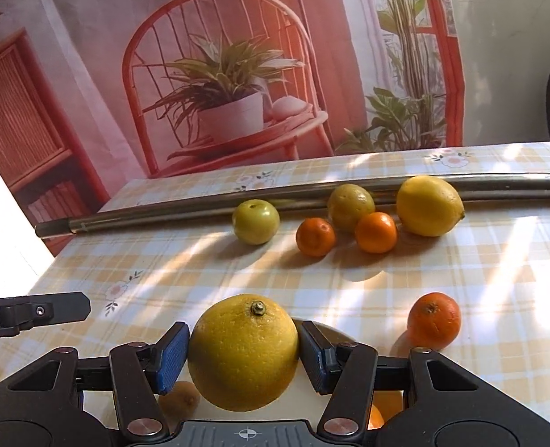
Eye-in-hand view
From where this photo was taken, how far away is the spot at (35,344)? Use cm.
About 29.2 centimeters.
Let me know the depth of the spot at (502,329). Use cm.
About 19.0 centimeters.
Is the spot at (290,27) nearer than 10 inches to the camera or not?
No.
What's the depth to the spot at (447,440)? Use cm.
About 4.6 centimeters.
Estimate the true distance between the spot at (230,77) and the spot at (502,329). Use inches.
About 24.9 inches.
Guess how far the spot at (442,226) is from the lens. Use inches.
About 10.4 inches.
